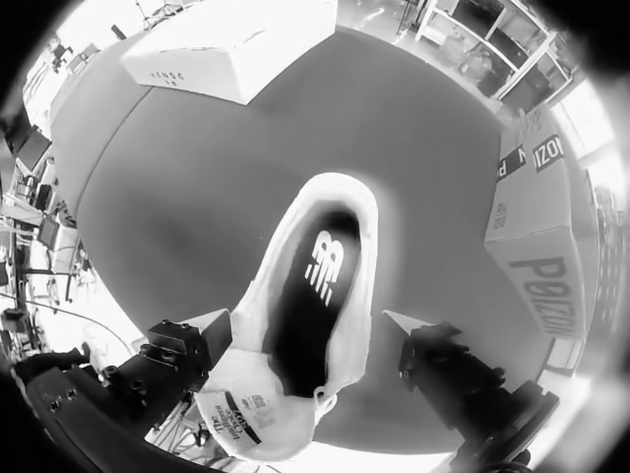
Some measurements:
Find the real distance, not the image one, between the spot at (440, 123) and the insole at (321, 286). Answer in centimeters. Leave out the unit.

31.1

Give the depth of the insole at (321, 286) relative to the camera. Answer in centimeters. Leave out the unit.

17.5

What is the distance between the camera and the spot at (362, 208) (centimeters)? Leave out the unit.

11.9

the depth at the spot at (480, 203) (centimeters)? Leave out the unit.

23.2

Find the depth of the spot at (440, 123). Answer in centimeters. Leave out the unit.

24.7

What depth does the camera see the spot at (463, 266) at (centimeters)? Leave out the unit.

22.1

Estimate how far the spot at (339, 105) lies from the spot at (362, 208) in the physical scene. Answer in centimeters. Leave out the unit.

20.9

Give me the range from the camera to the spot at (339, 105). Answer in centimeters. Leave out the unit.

24.5

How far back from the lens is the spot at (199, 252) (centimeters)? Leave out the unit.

22.0

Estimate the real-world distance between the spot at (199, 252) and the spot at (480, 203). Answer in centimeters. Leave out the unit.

39.5

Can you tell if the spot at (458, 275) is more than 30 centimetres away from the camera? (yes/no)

no

